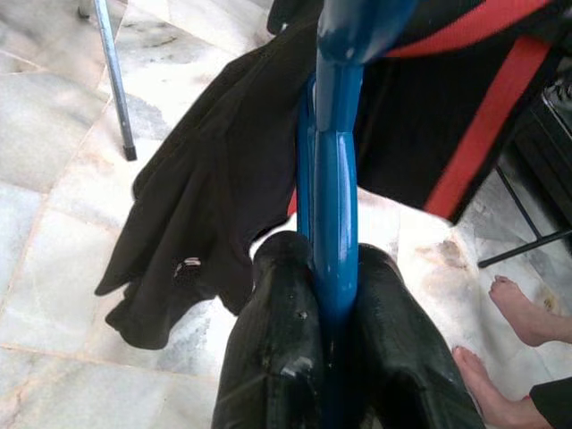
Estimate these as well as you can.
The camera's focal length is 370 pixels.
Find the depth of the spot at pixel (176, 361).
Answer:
~703 mm.
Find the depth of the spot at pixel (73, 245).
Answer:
~708 mm.
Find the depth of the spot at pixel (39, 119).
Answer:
~787 mm.
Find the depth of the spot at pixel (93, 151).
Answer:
~803 mm.
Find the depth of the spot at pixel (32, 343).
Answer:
~618 mm.
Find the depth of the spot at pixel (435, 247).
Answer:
~1152 mm.
